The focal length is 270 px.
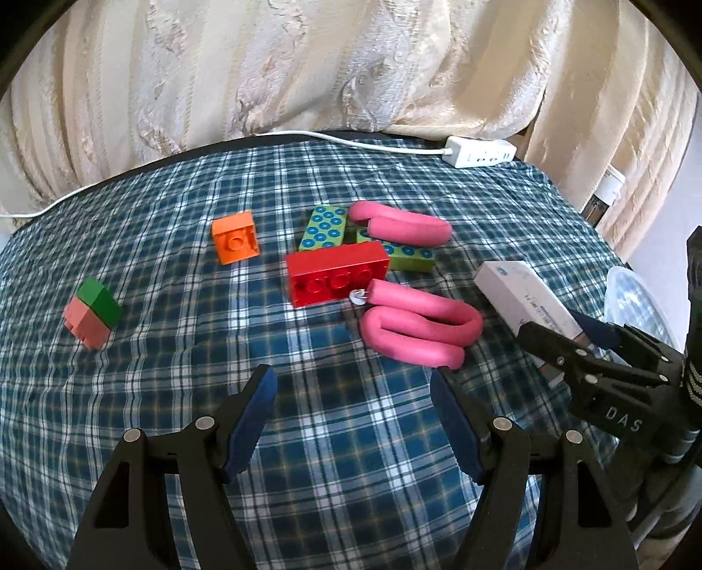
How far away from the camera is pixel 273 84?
0.28 m

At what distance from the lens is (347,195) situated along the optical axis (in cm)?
26.5

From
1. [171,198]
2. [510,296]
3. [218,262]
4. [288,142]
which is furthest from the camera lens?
[288,142]

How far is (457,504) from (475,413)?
7.9cm

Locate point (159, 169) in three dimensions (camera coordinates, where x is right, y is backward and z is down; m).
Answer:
(-0.289, -0.296, -0.192)

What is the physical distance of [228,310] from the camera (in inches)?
6.60

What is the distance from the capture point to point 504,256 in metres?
0.23

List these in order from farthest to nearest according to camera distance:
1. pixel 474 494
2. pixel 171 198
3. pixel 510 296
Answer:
1. pixel 171 198
2. pixel 510 296
3. pixel 474 494

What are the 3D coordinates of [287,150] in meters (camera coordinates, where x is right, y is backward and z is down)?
(-0.091, -0.333, -0.207)

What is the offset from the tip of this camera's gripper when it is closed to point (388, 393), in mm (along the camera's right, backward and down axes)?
(21, -16, 20)

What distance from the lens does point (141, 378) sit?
0.416 feet

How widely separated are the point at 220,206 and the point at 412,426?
254mm

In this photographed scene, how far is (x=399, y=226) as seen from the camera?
196 mm

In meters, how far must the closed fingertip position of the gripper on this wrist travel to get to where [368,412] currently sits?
0.03

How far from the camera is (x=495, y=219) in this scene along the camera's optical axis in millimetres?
276

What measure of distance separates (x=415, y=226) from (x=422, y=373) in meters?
0.11

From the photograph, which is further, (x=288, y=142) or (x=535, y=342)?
(x=288, y=142)

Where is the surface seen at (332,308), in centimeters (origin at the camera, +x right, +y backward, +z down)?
(-1.3, -17.8, 0.7)

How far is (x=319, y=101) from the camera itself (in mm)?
316

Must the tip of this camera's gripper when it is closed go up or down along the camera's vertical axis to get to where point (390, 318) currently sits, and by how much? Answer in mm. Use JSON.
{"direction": "up", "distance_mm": 23}

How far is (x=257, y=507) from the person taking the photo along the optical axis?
0.323 feet

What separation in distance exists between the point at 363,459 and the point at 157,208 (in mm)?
311

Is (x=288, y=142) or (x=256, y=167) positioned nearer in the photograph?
(x=256, y=167)

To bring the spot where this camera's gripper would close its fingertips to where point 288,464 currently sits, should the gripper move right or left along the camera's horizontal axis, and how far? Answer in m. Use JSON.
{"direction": "left", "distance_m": 0.032}

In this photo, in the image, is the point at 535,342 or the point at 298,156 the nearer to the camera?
the point at 535,342

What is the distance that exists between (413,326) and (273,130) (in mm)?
380

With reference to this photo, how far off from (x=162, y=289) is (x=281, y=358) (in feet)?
0.38
